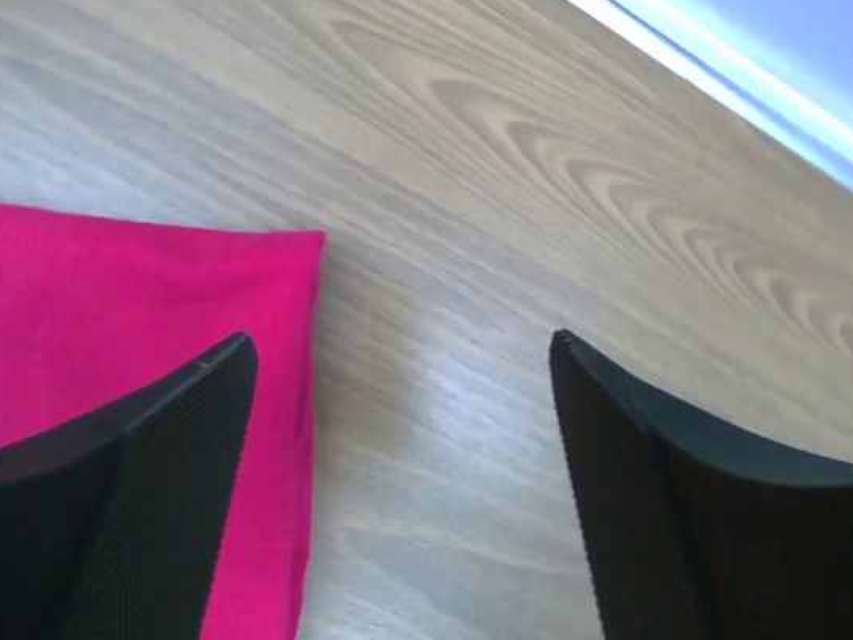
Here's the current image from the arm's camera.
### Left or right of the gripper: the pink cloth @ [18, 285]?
Left.

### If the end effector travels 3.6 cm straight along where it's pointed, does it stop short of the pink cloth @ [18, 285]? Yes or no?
Yes.

